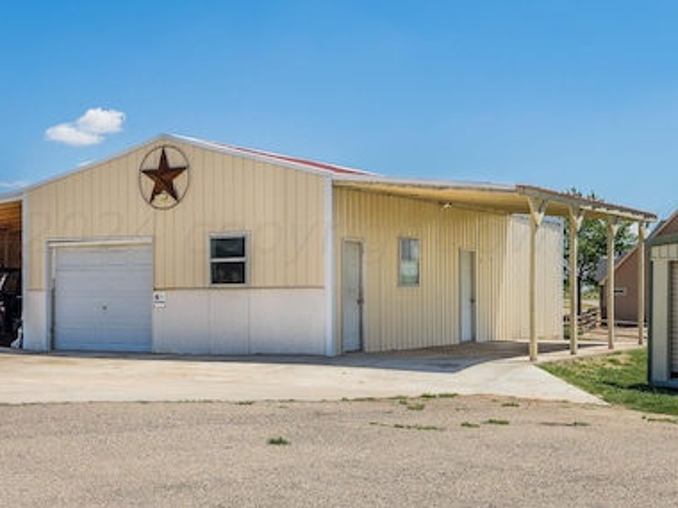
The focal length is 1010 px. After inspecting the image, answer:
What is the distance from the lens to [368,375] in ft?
50.8

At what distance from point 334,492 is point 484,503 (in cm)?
106

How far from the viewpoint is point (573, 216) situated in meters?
19.1

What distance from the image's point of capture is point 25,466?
8.01 metres

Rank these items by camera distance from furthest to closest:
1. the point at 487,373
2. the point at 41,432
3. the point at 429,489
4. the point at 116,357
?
the point at 116,357, the point at 487,373, the point at 41,432, the point at 429,489

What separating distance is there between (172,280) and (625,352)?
9333 millimetres

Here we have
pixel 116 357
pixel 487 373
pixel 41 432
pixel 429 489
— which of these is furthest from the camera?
pixel 116 357

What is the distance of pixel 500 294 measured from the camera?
2499cm

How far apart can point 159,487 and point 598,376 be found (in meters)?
10.2

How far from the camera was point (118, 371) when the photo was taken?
654 inches

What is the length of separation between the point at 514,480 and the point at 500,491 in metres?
0.41

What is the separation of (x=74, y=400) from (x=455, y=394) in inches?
189

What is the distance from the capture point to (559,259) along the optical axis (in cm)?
2700

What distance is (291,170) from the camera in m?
18.4

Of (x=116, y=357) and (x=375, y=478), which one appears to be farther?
(x=116, y=357)

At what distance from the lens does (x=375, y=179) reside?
57.7 feet

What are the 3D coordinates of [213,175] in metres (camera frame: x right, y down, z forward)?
(-2.35, -1.48, 19.27)

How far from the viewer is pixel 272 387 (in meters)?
13.9

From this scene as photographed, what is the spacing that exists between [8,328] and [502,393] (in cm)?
1450

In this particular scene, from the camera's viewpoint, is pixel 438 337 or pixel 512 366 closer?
pixel 512 366

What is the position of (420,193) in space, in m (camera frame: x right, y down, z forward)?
(1.56, -1.16, 19.29)

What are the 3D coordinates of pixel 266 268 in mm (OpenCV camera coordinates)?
(-1312, 260, 18697)

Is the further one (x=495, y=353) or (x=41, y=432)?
(x=495, y=353)
